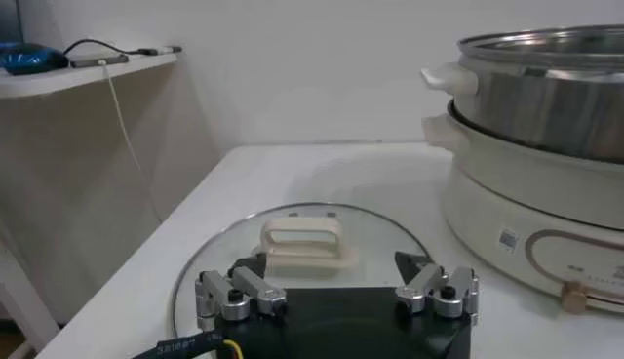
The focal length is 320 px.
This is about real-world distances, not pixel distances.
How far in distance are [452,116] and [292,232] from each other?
0.705ft

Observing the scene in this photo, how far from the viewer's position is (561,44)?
40.8cm

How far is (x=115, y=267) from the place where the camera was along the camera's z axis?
0.982 metres

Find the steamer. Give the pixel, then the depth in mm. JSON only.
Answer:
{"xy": [546, 90], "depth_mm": 240}

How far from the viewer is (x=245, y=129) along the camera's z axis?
2.383 feet

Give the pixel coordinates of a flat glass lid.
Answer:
(302, 244)

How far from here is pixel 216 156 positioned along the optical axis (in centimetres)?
76.5

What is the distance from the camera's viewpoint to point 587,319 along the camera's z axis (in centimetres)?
28.4

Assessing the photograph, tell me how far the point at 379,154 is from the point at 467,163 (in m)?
0.302

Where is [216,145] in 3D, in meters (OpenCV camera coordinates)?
(-0.231, -0.086, 0.752)

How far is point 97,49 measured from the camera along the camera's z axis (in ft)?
1.769

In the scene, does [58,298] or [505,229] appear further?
[58,298]

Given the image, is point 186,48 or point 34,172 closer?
point 186,48

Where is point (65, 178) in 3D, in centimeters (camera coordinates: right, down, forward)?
(-66.4, -1.2, 84.4)

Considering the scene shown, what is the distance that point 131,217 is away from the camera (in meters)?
0.880

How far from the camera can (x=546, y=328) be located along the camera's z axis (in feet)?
0.916

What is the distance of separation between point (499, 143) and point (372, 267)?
0.180 metres

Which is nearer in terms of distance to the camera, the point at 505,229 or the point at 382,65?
the point at 505,229

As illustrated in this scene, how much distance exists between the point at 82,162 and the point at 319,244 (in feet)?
2.552
